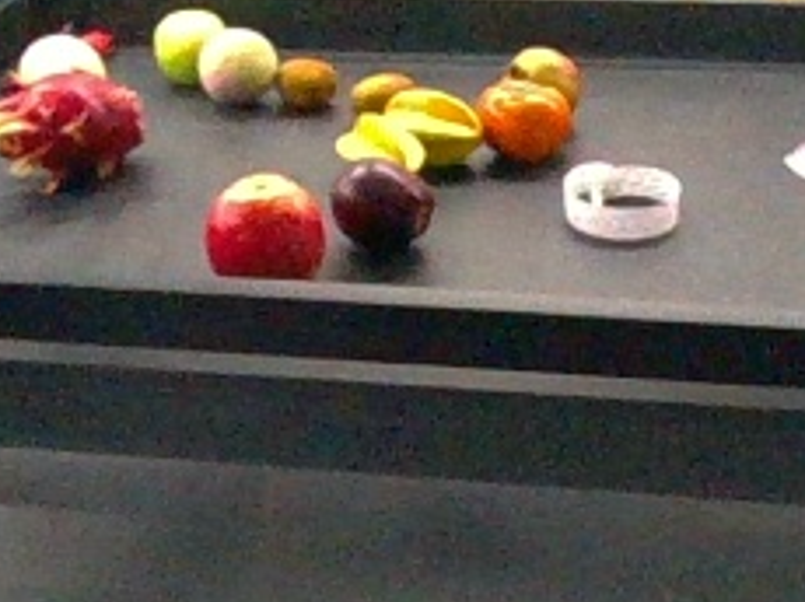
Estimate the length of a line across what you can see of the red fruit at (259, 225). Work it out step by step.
Actual span ≈ 9.0 cm
Endpoints: (208, 225), (323, 225)
Apparent span = 323 - 208 = 115 px
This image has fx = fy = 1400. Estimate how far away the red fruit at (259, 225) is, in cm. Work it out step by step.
Distance = focal length · actual span / apparent span = 1400 · 9.0 / 115 = 109.6 cm
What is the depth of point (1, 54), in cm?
153.8
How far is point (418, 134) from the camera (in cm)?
127.0
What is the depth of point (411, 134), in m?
1.27
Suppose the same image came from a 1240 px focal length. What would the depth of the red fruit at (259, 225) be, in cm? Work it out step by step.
Distance = focal length · actual span / apparent span = 1240 · 9.0 / 115 = 97.0 cm
